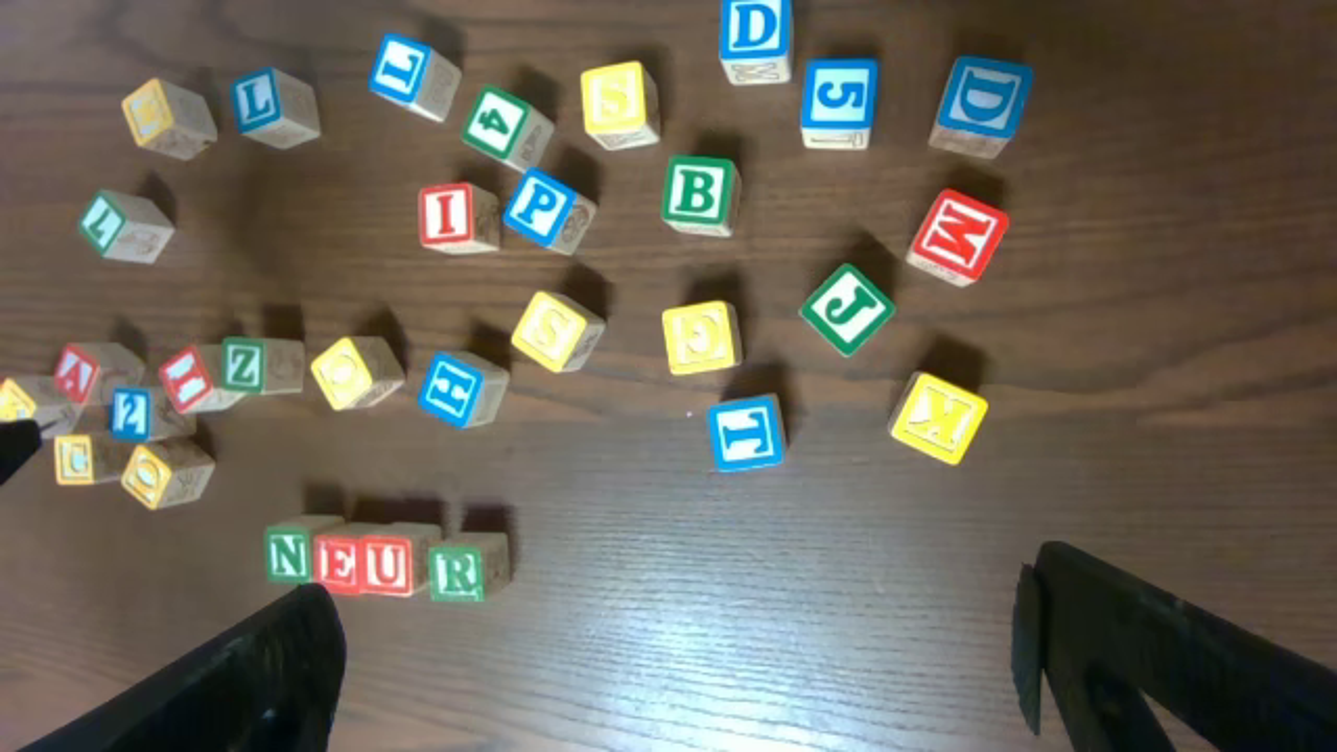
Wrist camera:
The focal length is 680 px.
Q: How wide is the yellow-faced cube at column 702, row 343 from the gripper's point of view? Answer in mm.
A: I'd put it at 32 mm.
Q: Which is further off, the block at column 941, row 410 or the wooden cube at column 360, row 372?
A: The wooden cube is further.
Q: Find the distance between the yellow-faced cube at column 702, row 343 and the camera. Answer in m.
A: Around 0.309 m.
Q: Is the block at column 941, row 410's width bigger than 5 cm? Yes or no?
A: no
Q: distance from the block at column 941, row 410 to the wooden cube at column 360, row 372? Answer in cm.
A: About 28.5 cm.
